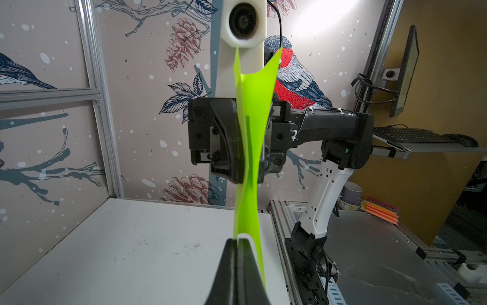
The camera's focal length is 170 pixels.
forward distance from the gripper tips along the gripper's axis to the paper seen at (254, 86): 3.4 cm
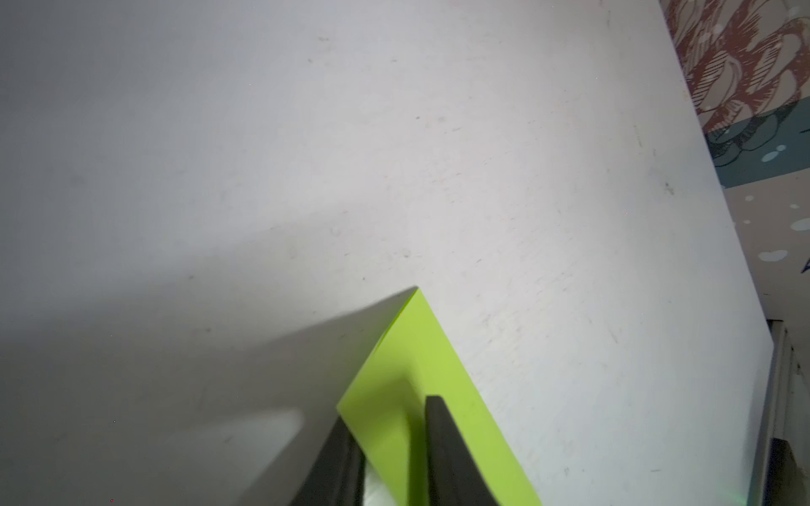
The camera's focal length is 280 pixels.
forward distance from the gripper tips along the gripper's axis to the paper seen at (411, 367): 1.2 cm
